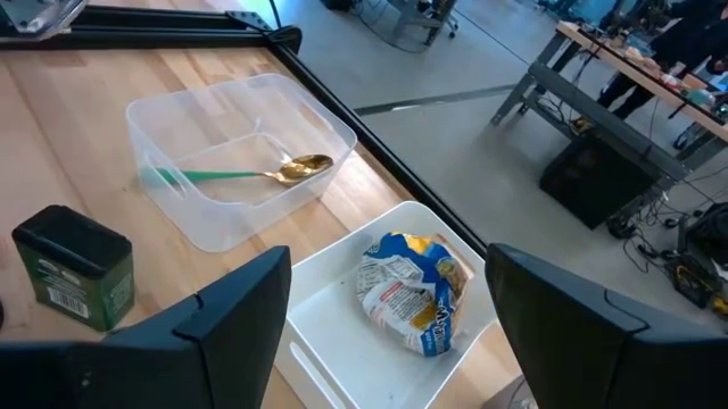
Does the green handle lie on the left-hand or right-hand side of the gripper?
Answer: left
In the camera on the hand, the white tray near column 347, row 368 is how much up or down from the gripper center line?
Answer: down by 19.1 centimetres
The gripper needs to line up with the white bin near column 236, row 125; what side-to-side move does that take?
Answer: left by 17.3 centimetres
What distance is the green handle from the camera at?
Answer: 39.8 centimetres
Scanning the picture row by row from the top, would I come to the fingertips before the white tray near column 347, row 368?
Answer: yes
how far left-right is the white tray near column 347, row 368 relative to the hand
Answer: left by 2.4 centimetres
